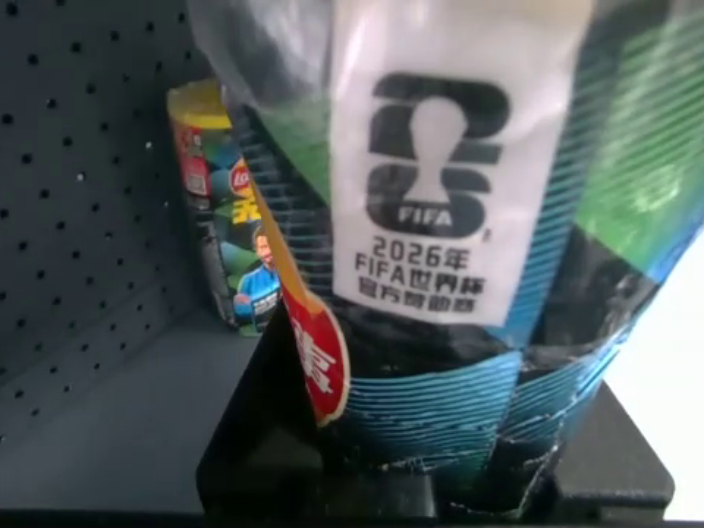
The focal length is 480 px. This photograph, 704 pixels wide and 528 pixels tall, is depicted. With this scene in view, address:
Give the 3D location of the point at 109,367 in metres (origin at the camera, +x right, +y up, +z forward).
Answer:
(-0.190, -0.081, 0.387)

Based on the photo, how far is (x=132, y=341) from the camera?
0.40 metres

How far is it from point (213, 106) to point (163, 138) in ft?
0.24

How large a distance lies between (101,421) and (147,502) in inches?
3.02

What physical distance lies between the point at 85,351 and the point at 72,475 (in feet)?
0.28

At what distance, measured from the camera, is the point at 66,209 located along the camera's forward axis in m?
0.31

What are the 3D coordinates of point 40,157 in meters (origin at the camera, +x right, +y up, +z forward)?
(-0.178, 0.061, 0.284)

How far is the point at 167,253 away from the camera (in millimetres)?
394

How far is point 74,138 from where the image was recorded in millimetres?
296

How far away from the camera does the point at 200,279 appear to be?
436 millimetres

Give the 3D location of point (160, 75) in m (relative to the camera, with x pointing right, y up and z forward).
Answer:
(-0.127, 0.126, 0.329)

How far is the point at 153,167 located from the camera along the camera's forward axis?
352mm

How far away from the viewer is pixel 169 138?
354 millimetres

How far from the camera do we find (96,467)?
33.4cm

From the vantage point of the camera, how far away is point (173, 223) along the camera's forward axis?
1.273 feet

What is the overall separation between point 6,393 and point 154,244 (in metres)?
0.14

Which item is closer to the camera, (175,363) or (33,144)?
(33,144)

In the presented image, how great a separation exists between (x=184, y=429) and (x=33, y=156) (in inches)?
8.13

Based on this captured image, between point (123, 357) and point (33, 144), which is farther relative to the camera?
point (123, 357)

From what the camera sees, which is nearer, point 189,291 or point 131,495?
point 131,495

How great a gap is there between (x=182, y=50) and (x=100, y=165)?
0.10 m
